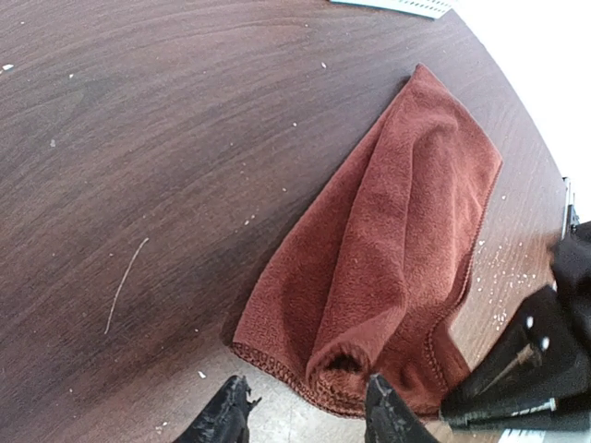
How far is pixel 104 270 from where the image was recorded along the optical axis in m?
0.135

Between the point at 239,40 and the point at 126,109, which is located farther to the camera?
the point at 239,40

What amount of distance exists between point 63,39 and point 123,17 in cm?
4.9

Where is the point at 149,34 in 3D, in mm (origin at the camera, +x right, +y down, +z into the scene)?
(-113, -143, 177)

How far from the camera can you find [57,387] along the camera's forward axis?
0.354 ft

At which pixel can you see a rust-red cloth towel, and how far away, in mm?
[397,240], 192 mm

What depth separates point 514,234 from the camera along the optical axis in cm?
32.9

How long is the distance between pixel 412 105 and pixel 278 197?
0.538 ft

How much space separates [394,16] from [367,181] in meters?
0.303

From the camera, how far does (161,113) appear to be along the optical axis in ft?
0.555

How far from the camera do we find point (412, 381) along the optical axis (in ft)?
0.591

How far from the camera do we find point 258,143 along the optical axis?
0.195 metres

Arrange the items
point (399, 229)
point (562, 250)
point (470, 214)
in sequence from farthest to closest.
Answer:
point (470, 214) > point (399, 229) > point (562, 250)

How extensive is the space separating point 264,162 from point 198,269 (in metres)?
0.079

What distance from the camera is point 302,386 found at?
6.13 inches

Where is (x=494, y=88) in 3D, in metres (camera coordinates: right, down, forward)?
(0.341, -0.255, 0.443)

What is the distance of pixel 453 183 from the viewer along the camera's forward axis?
10.11 inches
